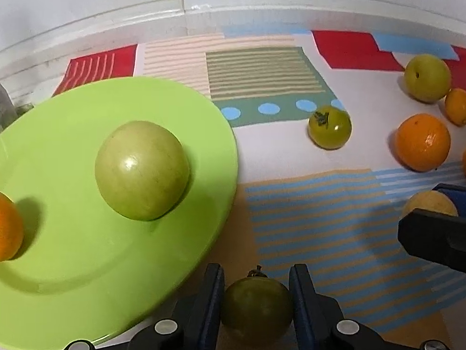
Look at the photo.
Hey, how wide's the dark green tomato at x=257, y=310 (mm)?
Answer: 28 mm
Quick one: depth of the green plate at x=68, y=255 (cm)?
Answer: 13.7 cm
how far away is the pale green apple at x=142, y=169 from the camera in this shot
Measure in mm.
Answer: 129 mm
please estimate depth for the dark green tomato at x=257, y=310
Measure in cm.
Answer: 10.0 cm
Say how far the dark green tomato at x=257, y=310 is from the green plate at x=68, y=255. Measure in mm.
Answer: 111 mm
